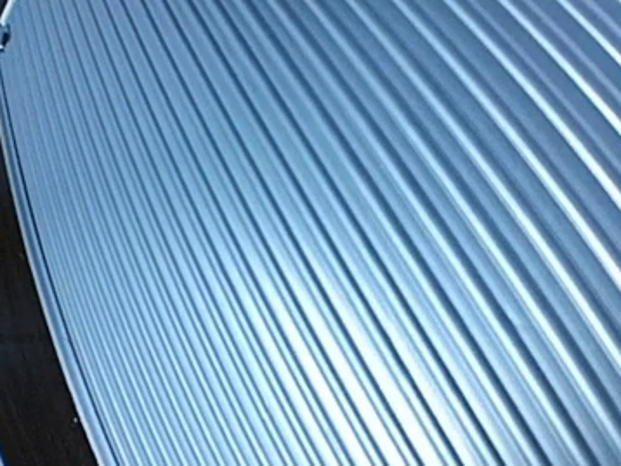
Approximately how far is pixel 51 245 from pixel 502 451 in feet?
0.362

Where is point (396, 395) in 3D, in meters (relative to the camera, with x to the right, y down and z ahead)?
(0.011, 0.021, 0.072)

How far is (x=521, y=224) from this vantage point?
6.5 centimetres

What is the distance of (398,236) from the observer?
0.075 m

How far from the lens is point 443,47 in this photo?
7.5 centimetres

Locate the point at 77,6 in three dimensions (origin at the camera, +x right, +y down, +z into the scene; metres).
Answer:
(-0.061, -0.059, 0.137)

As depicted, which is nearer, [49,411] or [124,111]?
[124,111]

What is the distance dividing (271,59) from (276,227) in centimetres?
2.8

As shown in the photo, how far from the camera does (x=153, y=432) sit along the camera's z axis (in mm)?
102

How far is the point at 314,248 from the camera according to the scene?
3.25 inches

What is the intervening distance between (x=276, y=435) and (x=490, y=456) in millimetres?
33

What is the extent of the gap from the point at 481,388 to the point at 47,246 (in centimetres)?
10.8

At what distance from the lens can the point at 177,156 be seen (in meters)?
0.103

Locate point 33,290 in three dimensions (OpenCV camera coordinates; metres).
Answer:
(-0.146, 0.028, 0.285)

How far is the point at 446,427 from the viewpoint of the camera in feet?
0.221

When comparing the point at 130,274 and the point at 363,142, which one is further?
the point at 130,274

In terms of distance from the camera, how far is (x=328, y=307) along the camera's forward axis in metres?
0.080

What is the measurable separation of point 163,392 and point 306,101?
0.183ft

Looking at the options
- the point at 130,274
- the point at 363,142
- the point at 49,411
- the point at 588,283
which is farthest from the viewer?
the point at 49,411

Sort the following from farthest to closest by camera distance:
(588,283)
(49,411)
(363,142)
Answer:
(49,411) > (363,142) > (588,283)

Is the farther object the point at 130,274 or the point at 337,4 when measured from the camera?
the point at 130,274

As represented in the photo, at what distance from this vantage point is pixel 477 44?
0.072m

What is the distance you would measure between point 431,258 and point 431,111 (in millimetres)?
19
